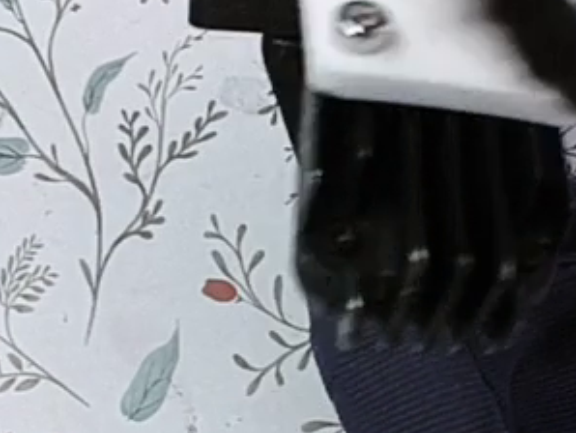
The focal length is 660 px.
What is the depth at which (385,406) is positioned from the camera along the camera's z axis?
15.9 cm

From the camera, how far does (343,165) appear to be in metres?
0.07

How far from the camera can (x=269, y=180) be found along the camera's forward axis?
21.6 centimetres

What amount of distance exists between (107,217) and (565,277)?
14.2 cm

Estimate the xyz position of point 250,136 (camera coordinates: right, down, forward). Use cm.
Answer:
(-1.3, -2.7, 22.3)

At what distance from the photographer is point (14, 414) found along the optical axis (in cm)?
18.3

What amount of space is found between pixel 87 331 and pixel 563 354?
14.1 centimetres

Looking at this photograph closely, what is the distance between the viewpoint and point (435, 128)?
0.07 m

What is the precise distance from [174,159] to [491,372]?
12.2 centimetres

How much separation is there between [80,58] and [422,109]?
193mm

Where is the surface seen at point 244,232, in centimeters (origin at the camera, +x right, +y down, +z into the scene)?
(-1.4, 0.5, 20.8)

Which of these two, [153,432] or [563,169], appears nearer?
[563,169]

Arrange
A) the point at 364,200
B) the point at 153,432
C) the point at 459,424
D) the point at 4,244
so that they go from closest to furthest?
the point at 364,200, the point at 459,424, the point at 153,432, the point at 4,244

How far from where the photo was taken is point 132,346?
0.631 ft

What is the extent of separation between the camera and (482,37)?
0.259ft

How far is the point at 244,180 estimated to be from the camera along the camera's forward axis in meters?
0.22

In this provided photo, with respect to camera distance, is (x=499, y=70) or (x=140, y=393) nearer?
(x=499, y=70)

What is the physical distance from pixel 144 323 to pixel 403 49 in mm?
141

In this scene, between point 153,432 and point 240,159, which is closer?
point 153,432

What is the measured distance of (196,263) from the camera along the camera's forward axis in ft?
0.67

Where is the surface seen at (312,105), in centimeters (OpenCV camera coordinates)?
(0.3, -1.2, 7.4)

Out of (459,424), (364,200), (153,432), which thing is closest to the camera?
(364,200)

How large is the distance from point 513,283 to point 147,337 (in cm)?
14.2
